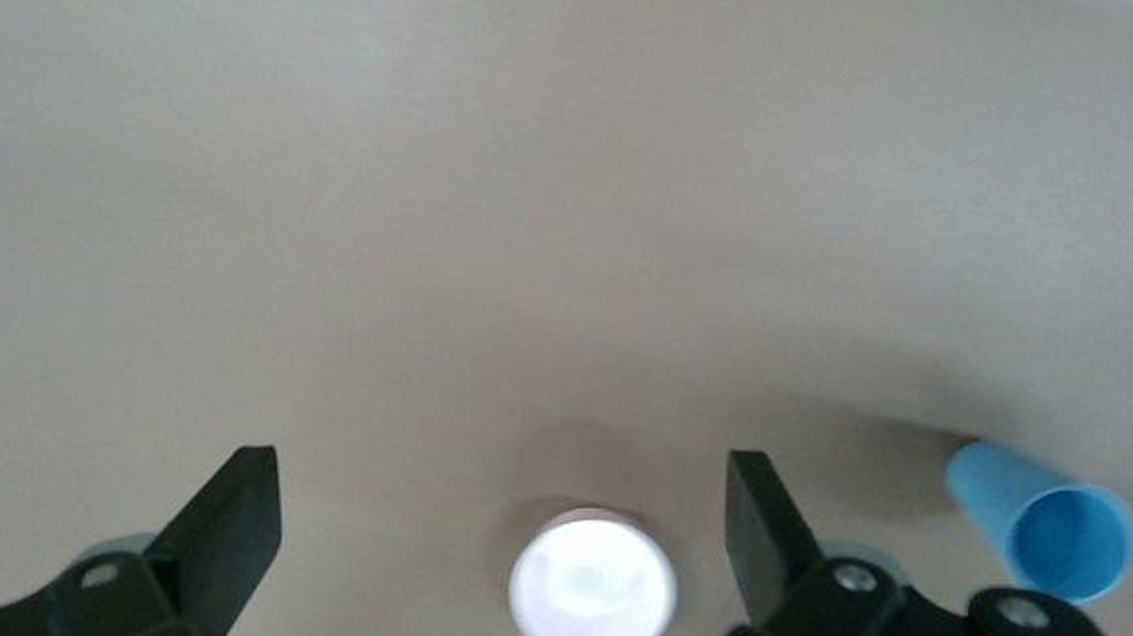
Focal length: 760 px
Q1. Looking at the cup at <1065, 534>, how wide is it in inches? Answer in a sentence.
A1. The true width of the cup at <1065, 534> is 2.9 inches.

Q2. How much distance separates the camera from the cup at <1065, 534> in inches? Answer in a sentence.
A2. The range from the camera to the cup at <1065, 534> is 20.3 inches.

